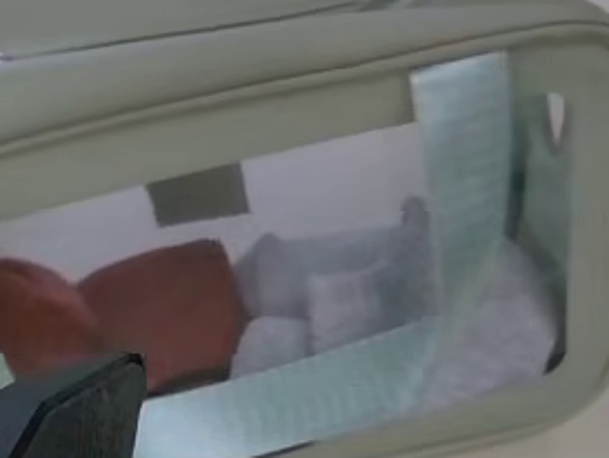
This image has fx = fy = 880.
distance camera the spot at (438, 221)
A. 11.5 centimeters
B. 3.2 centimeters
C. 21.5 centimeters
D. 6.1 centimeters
C.
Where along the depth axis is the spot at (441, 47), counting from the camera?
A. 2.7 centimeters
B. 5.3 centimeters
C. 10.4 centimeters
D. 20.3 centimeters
D.
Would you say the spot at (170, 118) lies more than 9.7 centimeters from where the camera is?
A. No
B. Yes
B.
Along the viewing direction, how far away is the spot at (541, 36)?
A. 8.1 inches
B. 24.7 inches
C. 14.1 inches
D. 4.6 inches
A.
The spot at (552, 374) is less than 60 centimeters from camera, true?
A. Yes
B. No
A.
